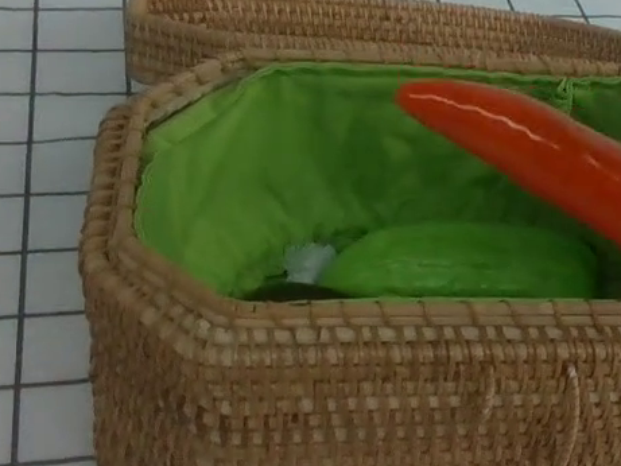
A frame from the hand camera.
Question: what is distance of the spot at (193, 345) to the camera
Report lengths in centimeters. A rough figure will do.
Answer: 38 centimeters

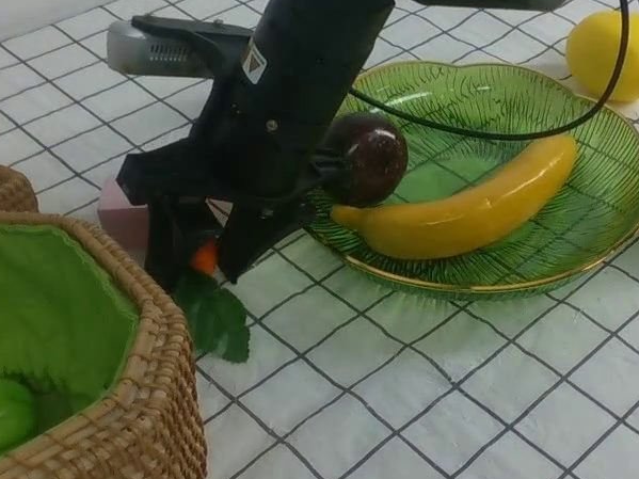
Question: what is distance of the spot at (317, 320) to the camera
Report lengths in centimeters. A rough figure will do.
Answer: 59 centimeters

